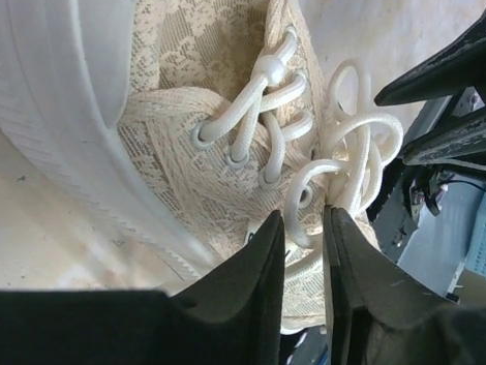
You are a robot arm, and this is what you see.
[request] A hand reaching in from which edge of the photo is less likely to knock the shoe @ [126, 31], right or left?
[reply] right
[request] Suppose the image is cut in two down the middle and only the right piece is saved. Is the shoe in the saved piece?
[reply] no
